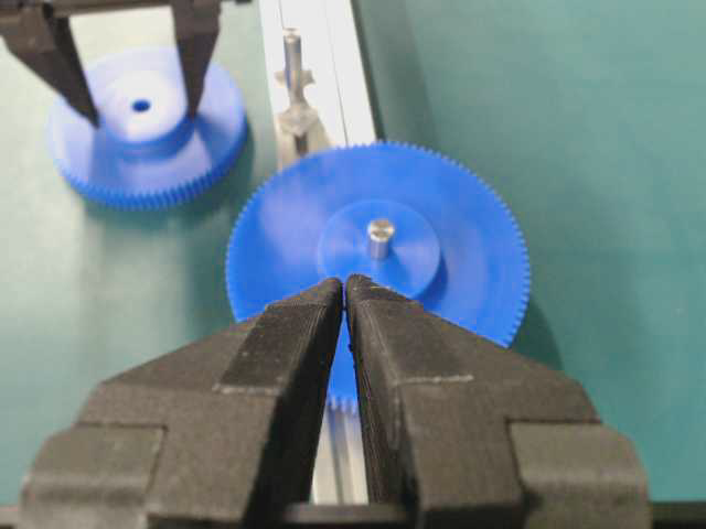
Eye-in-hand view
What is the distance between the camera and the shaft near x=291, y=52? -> about 15.5 in
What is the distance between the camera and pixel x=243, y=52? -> about 19.5 in
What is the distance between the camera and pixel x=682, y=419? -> about 14.7 in
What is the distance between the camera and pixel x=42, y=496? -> about 2.7 in
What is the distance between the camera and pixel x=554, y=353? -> about 15.4 in
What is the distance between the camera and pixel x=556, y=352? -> about 15.4 in
